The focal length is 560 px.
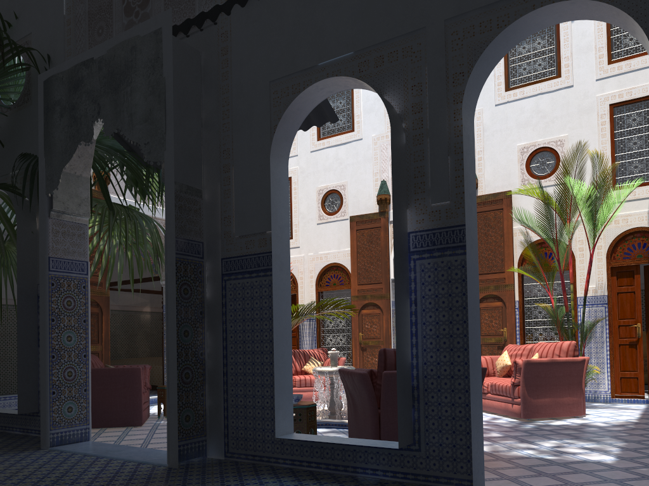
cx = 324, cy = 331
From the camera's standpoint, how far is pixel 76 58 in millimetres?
3346

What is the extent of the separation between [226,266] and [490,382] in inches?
133

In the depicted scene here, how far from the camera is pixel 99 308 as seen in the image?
6310 mm

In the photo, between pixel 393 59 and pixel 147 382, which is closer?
pixel 393 59

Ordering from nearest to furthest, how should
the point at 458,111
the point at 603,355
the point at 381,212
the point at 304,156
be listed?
the point at 458,111 → the point at 603,355 → the point at 381,212 → the point at 304,156

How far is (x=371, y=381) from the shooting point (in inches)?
138

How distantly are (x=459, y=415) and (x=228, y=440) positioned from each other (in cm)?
132

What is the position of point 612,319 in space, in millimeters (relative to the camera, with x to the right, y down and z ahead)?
(3198, -119, 6164)

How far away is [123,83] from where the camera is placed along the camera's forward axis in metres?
3.08

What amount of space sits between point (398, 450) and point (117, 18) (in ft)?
10.7

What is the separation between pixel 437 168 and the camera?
238 centimetres

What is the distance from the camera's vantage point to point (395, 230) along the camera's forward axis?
92.7 inches

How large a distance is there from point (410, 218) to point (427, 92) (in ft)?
1.80

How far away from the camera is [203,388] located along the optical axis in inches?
122

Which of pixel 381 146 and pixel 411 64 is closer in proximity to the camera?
pixel 411 64

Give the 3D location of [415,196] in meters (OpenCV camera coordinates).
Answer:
(0.40, -0.59, 2.44)

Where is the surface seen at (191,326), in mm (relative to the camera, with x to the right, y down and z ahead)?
(-729, -24, 3049)

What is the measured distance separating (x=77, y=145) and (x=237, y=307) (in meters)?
1.45

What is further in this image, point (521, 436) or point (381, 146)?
point (381, 146)

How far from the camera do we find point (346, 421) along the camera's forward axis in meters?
4.71

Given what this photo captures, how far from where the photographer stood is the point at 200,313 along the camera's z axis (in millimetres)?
3108

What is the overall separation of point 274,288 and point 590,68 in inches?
220

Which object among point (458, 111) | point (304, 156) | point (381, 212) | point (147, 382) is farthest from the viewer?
point (304, 156)
